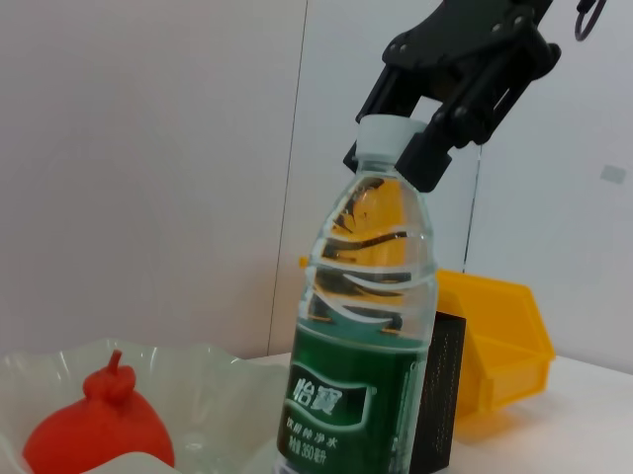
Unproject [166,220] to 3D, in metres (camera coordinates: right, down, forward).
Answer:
(-0.135, -0.018, 0.569)

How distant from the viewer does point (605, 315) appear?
0.822 metres

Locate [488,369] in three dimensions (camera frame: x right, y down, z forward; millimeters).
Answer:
(140, 103, 477)

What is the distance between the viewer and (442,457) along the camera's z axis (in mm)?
429

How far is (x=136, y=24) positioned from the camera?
0.521m

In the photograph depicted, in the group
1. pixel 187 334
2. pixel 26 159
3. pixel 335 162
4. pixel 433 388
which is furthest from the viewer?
pixel 335 162

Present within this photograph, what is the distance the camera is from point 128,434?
32.2 centimetres

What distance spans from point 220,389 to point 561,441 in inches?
11.56

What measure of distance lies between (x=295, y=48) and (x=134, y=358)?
0.378 meters

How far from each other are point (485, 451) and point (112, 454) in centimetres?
29.4

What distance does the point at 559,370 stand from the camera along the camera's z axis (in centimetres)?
76.1

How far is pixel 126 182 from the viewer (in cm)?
53.4

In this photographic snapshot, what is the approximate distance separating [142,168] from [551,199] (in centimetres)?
59.1

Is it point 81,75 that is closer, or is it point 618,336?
point 81,75

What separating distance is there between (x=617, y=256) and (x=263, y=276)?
48.5cm

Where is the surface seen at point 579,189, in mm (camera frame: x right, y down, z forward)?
(374, -70, 844)

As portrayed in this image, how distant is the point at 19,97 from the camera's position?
1.514ft

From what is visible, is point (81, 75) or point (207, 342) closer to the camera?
point (81, 75)

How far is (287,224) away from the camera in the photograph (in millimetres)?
682

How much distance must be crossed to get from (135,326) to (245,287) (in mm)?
131

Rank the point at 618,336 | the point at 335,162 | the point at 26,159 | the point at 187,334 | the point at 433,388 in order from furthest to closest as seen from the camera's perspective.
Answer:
the point at 618,336
the point at 335,162
the point at 187,334
the point at 26,159
the point at 433,388

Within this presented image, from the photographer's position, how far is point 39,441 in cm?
31.5

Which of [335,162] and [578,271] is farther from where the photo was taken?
[578,271]
